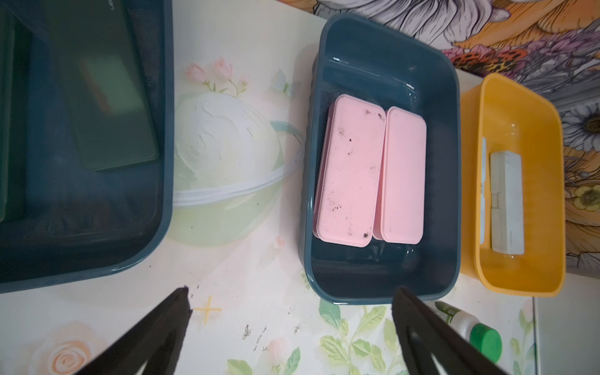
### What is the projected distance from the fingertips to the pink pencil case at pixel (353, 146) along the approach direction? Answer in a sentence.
The forward distance from the fingertips along the tool axis to the pink pencil case at pixel (353, 146) is 23.6 cm.

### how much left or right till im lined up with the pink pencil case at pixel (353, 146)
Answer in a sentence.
Relative to the jaws, the side-to-side position of the pink pencil case at pixel (353, 146) is 8.8 cm right.

